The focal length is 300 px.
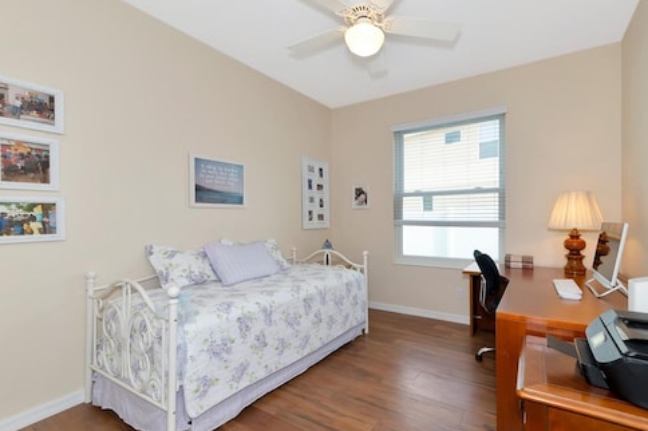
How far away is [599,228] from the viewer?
86.6 inches

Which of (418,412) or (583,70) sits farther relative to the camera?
(583,70)

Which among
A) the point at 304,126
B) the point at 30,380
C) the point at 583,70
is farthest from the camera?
the point at 304,126

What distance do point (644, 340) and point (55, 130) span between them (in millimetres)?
2890

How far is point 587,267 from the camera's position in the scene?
2.44m

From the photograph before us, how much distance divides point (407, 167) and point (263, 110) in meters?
1.74

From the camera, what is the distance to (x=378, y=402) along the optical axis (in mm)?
1954

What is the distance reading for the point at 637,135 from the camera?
1.82 meters

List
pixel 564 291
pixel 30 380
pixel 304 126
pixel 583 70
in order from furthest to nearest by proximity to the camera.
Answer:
pixel 304 126, pixel 583 70, pixel 30 380, pixel 564 291

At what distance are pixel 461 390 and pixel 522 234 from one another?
1.61m

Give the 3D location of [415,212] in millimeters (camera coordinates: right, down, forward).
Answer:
(1123, -47, 3482)

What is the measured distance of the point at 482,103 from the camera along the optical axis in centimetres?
293

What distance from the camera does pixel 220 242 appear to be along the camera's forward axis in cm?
281

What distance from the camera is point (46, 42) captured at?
6.62 ft

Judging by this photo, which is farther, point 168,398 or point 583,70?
point 583,70

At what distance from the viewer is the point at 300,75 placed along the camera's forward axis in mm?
3233

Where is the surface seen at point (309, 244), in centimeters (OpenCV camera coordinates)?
(-12, 34, 385)

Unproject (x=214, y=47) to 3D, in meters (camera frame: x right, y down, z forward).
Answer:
(-0.94, -1.52, 2.83)

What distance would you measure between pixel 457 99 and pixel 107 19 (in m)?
3.03

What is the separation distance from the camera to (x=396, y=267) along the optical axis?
11.8ft

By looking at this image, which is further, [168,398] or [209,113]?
[209,113]

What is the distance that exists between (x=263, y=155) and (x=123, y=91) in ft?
4.15

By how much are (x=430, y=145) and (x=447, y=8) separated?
1520 mm
